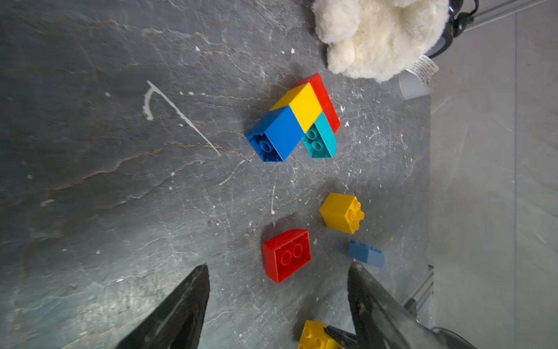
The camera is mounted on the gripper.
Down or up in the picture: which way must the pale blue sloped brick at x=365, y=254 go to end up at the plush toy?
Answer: Up
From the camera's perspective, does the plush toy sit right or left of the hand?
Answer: Right
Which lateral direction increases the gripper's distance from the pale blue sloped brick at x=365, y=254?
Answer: Left
